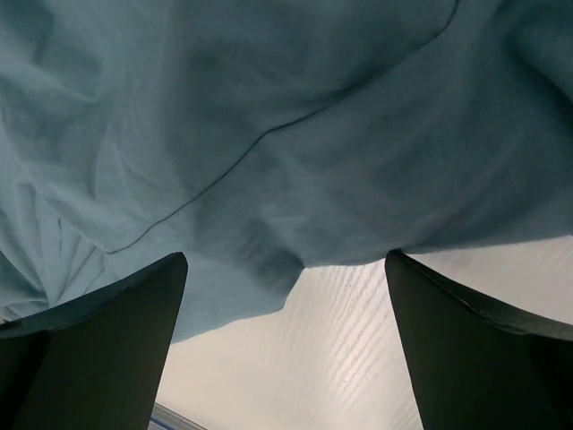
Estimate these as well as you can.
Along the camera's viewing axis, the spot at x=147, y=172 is 176mm out.
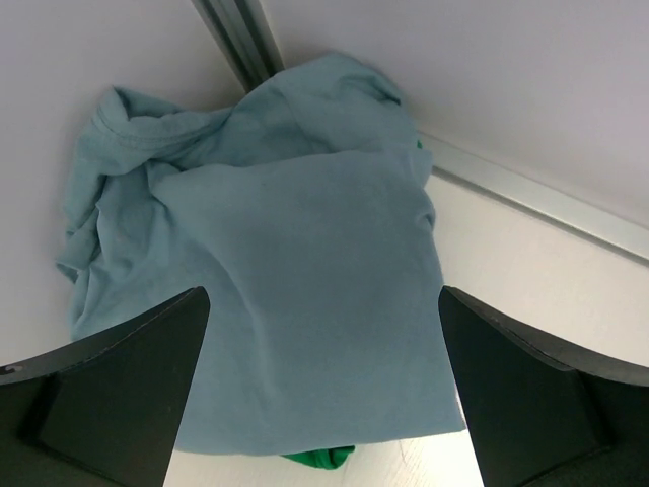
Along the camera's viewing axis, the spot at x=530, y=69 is 205mm out.
